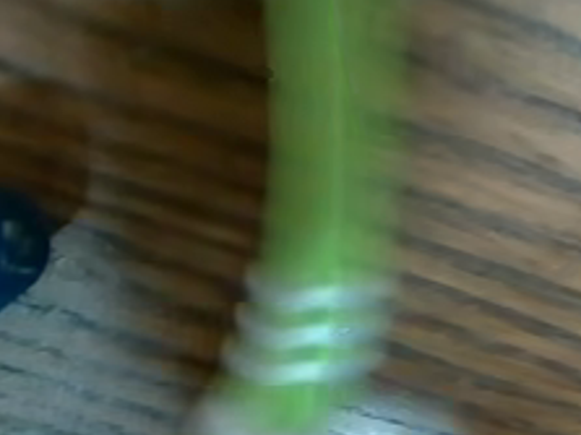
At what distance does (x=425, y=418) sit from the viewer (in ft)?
0.274

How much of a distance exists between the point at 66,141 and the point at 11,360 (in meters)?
0.024

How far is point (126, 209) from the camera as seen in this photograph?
7.7 cm

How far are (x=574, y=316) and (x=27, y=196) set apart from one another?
0.169 feet

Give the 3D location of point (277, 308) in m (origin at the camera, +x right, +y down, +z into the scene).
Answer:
(-0.001, 0.009, 0.080)

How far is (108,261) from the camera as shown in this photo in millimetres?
79

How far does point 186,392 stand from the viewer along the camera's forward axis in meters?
0.084

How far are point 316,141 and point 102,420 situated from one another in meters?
0.037

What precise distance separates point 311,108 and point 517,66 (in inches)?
0.68

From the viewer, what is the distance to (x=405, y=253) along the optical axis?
0.077 meters

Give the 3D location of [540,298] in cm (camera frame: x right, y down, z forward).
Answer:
(2.3, 0.8, 7.8)

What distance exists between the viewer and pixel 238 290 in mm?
79

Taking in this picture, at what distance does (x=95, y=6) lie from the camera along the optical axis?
0.230 ft

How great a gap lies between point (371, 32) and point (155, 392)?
41 mm

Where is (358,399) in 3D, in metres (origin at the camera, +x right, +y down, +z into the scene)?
(0.007, 0.018, 0.083)

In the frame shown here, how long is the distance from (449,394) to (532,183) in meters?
0.023

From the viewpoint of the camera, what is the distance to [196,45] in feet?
0.233

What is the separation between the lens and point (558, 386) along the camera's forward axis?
81 millimetres
